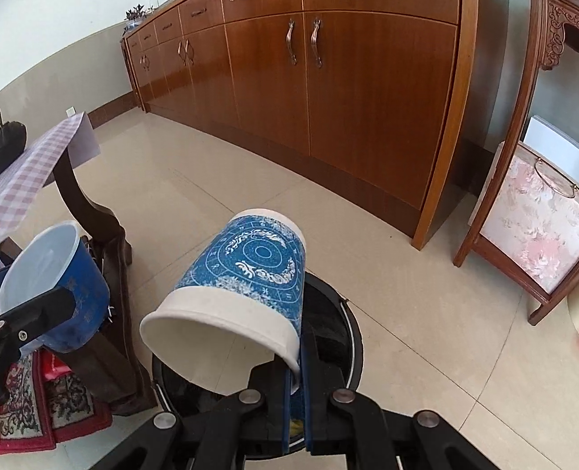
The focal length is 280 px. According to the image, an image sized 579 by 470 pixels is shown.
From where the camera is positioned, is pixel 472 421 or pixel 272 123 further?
pixel 272 123

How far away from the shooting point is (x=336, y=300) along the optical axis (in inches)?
12.36

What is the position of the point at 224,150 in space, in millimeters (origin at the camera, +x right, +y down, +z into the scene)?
(-281, -378, 1145)

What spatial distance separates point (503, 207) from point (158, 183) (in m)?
1.147

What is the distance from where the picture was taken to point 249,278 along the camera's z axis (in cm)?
10.5

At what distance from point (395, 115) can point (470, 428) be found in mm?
670

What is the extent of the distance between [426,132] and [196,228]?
2.183ft

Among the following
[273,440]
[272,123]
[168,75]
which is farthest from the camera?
[168,75]

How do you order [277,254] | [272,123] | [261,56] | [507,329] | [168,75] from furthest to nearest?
1. [168,75]
2. [272,123]
3. [261,56]
4. [507,329]
5. [277,254]

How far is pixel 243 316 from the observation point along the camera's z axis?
0.086 metres

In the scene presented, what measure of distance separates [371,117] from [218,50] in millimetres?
668

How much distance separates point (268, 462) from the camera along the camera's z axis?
350 mm

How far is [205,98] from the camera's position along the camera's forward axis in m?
1.110

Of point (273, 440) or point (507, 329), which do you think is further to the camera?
point (507, 329)

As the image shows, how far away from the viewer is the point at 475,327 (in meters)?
0.496

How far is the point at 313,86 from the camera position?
2.147ft

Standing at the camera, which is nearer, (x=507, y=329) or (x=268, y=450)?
(x=268, y=450)

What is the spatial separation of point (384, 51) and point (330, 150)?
1.127 ft

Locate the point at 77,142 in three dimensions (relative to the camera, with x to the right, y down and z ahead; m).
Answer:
(-0.507, -0.244, 0.488)

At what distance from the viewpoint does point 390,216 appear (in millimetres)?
718

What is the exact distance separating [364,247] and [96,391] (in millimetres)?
671

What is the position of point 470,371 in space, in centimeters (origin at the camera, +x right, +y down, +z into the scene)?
(38.1, 27.1, 42.7)

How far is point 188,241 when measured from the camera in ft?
2.475
